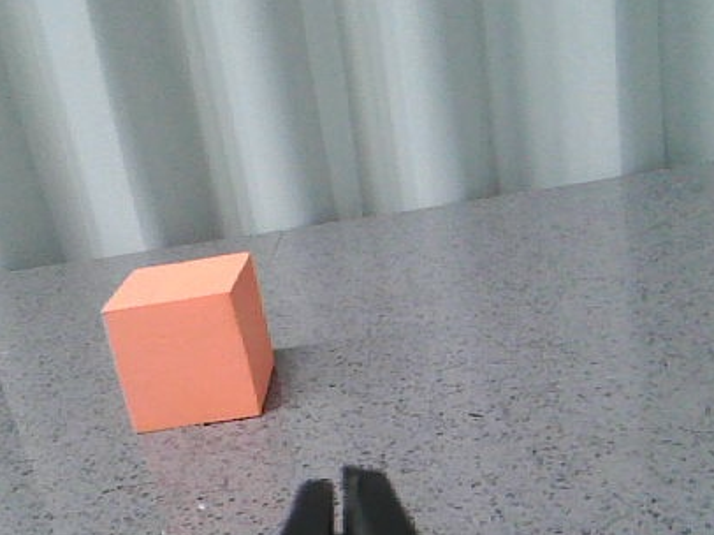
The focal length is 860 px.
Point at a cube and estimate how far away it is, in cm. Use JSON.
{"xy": [187, 328], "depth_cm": 38.4}
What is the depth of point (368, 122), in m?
0.70
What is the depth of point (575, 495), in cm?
29.7
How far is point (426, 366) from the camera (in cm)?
41.5
